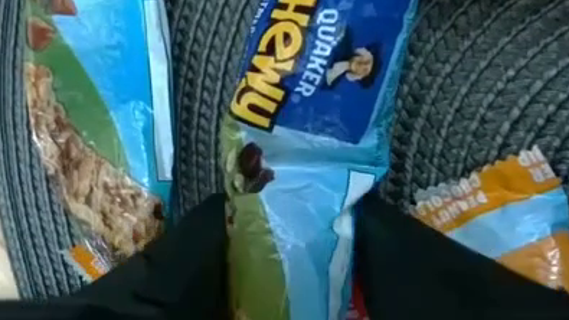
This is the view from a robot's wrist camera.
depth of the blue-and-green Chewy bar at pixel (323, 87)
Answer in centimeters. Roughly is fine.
I'd estimate 9 centimeters.

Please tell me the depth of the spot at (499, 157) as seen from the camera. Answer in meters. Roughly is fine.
The depth is 0.10 meters.

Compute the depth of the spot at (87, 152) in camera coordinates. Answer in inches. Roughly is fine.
Looks like 4 inches.

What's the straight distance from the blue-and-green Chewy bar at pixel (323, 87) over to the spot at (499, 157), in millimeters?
Close to 42 millimeters.

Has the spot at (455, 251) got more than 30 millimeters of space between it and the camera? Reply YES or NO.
YES

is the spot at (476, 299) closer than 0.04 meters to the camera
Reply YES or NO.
NO

